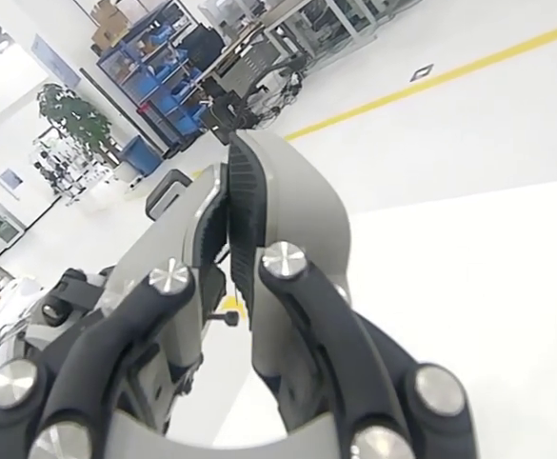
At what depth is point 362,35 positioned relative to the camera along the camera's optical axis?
3.630 metres

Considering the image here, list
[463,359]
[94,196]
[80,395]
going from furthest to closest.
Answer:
[94,196] > [463,359] > [80,395]

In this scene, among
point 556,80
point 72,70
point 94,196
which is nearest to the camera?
point 556,80

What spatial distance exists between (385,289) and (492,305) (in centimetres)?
12.0

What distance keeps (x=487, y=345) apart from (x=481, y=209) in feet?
0.599

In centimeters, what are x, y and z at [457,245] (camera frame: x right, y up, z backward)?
(19.4, -1.1, -50.9)

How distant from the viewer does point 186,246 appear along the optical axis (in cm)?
9.7

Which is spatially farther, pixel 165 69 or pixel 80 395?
pixel 165 69

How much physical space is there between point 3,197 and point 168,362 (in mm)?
7518

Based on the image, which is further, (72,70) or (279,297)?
(72,70)

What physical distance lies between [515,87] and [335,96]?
141.5 cm

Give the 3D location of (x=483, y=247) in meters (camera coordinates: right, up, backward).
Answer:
(0.210, -0.012, -0.486)

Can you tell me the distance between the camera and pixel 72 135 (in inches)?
194.53

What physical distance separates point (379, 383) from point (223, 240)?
0.057 metres

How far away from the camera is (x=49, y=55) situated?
4204 mm

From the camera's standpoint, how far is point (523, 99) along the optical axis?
1838 millimetres

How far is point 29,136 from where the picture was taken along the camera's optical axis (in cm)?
613.4

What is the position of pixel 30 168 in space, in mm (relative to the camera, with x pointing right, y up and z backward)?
(-3951, 983, -6215)

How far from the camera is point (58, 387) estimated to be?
0.227 ft

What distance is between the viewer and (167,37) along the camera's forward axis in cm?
434.7

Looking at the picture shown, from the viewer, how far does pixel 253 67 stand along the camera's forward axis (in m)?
3.942

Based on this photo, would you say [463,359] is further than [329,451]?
Yes

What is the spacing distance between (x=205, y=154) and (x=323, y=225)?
4.348m
